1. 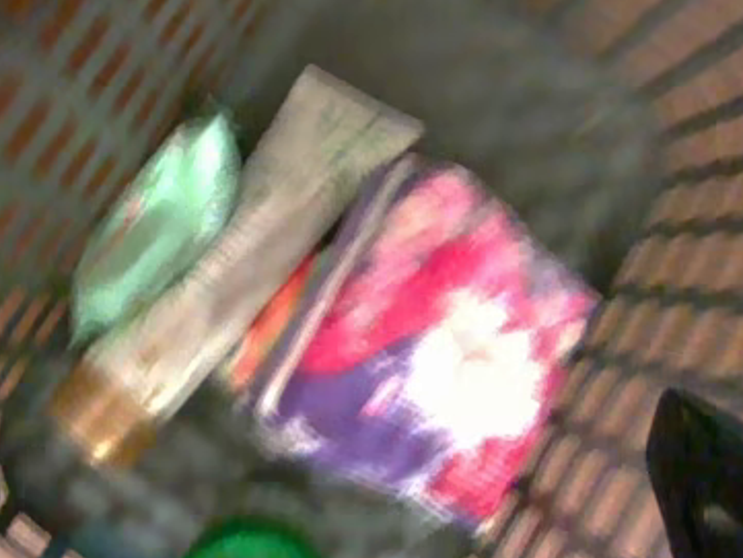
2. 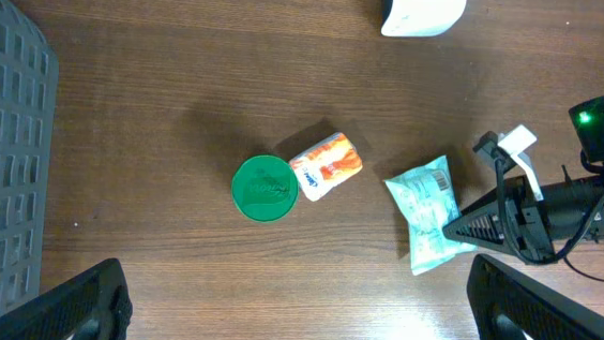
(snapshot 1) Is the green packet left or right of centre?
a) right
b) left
b) left
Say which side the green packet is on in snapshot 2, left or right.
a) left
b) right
b) right
